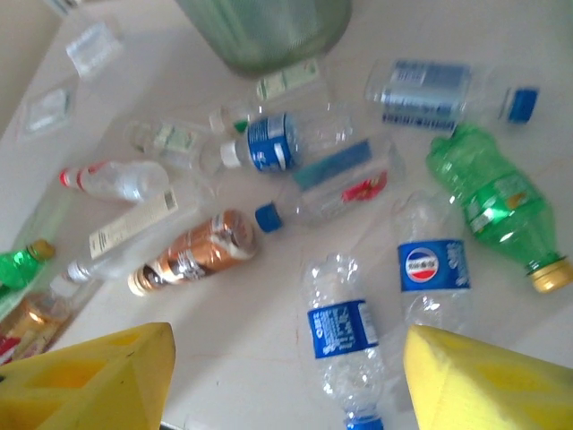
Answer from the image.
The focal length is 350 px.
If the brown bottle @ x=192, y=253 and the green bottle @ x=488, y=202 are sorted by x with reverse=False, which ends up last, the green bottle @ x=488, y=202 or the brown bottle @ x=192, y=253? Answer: the green bottle
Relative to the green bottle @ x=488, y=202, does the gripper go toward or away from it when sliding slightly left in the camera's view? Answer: away from
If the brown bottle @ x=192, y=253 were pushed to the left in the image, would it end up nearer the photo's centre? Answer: no
